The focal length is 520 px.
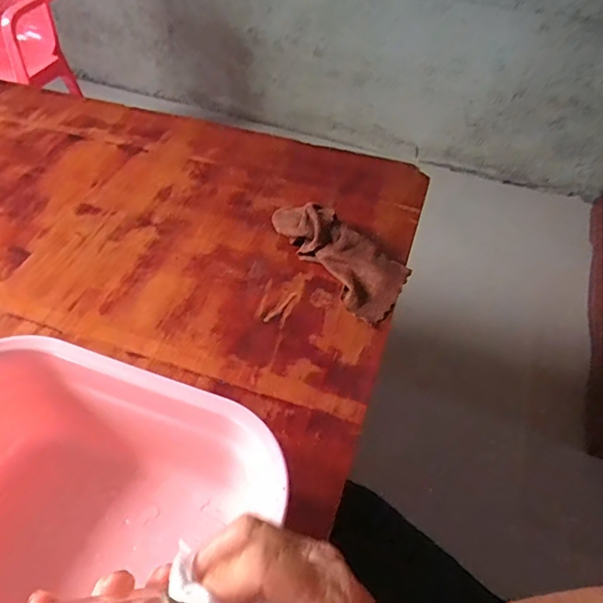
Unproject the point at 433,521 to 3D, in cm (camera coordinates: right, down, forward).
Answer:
(31.5, 52.5, 123.5)

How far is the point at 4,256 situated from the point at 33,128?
0.998 feet

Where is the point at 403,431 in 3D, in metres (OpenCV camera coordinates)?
(0.240, 0.304, 1.217)

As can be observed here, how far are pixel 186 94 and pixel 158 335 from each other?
149.8cm

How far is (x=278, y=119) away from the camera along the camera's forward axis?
182.2 cm

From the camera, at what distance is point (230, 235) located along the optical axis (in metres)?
0.694

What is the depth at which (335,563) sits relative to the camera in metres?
0.252

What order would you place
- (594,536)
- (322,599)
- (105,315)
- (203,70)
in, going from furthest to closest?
(203,70) > (594,536) > (105,315) > (322,599)

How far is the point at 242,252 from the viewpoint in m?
0.674

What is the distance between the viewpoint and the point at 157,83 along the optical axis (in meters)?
1.870

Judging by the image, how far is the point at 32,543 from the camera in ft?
1.463

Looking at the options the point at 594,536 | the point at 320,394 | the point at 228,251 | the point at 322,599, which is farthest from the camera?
the point at 594,536

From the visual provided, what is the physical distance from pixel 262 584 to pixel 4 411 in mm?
336

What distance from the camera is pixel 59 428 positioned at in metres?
0.480

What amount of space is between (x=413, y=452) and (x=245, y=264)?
764mm

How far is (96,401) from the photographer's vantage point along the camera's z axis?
45.1 centimetres

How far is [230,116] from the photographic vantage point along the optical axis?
1.883 meters

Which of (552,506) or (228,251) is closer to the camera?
(228,251)

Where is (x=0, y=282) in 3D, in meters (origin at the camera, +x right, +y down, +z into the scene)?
(-0.364, -0.022, 0.627)

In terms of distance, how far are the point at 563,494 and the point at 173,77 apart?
1.713 metres

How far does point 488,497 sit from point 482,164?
1.014 meters

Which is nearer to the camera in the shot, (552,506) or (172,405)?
(172,405)

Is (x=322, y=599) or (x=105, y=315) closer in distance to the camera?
(x=322, y=599)
